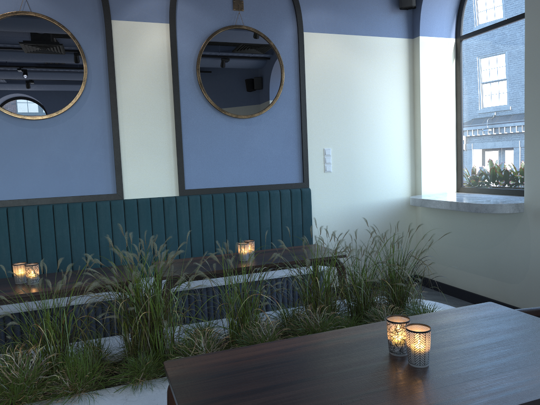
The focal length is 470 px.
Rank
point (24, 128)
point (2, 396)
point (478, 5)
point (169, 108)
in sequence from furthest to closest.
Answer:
1. point (478, 5)
2. point (169, 108)
3. point (24, 128)
4. point (2, 396)

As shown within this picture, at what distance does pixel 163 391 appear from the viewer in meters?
1.98

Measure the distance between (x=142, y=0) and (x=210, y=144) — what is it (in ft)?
4.46

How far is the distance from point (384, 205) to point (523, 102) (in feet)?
5.36

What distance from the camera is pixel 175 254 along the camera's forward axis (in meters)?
2.11

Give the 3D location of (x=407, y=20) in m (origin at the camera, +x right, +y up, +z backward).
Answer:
(1.47, 1.95, -4.99)

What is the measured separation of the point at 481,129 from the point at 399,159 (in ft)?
2.86

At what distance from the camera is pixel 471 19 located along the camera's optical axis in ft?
16.1

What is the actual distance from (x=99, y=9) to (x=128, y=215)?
176cm

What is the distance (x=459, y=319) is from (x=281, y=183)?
114 inches

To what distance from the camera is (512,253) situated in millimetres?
4008

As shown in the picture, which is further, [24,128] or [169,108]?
[169,108]

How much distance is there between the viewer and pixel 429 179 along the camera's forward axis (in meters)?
5.10

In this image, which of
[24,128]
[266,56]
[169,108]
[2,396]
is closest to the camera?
[2,396]

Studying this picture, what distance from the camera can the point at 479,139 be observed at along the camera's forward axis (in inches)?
193

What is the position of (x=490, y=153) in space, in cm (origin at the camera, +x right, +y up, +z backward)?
(225, 50, -478)

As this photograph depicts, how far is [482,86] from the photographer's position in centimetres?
482

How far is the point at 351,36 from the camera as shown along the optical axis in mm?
4774

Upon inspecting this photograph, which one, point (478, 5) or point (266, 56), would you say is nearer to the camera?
point (266, 56)

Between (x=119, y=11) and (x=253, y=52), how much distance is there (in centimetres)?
122

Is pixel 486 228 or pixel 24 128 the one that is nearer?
pixel 24 128

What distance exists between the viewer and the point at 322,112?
4716 mm

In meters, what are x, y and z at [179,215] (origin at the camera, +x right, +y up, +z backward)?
(-0.82, -0.12, -4.20)
